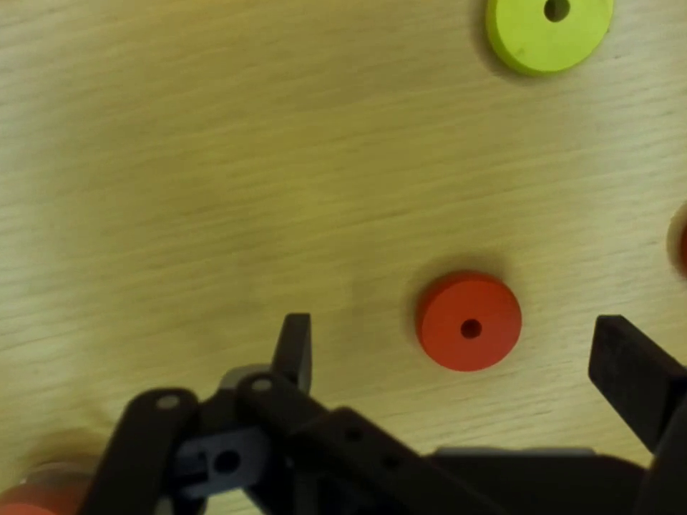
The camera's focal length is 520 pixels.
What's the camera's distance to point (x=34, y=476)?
Point (x=34, y=476) is at a depth of 20.2 cm.
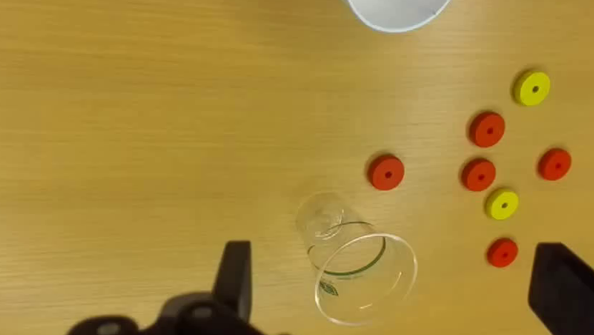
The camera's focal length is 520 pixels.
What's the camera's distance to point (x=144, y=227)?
Point (x=144, y=227) is at a depth of 47.5 cm.
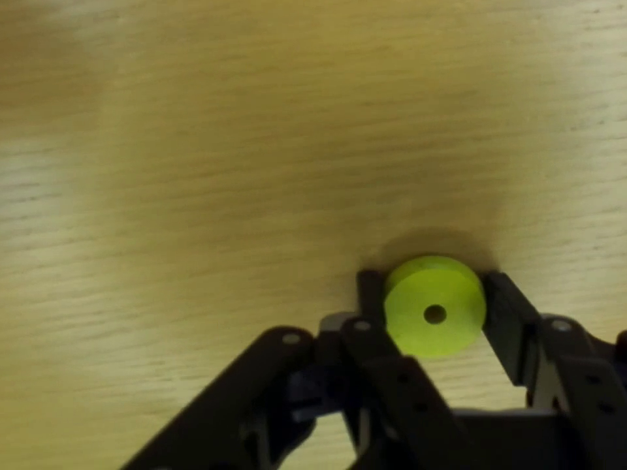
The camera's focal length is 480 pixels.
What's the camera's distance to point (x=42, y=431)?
Point (x=42, y=431) is at a depth of 20.0 cm.
